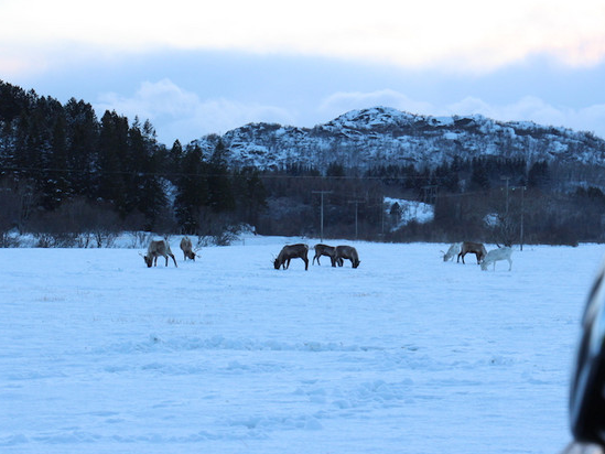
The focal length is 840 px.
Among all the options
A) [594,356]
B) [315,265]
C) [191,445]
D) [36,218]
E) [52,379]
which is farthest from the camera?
[36,218]

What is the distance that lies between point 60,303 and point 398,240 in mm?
60232

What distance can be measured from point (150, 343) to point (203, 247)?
54.3 metres

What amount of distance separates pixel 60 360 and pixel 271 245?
62094 mm

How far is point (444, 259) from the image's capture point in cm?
3859

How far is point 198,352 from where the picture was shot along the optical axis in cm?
1032

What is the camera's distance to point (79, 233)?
2508 inches

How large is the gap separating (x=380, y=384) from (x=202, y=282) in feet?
56.9

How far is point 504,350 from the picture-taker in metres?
10.4

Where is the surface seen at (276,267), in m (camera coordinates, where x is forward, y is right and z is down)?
(32.47, -1.01, 1.55)

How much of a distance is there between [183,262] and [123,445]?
3286 cm

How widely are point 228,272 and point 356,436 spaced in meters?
24.4

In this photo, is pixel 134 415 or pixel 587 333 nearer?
pixel 587 333

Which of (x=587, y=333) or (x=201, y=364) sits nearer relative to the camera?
(x=587, y=333)

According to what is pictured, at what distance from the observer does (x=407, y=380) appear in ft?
26.5

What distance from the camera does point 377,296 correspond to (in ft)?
63.1

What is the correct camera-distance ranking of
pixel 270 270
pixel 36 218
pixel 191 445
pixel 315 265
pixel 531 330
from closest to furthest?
pixel 191 445 → pixel 531 330 → pixel 270 270 → pixel 315 265 → pixel 36 218

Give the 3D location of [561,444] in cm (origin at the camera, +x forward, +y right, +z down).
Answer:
(544, 170, 143)

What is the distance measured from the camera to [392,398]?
723cm

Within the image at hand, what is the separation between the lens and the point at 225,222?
76.6m

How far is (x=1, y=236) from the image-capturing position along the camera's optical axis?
198ft

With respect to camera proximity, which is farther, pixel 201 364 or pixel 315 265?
pixel 315 265

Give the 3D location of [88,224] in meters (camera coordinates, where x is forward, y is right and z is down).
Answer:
(65.85, -16.54, -0.21)
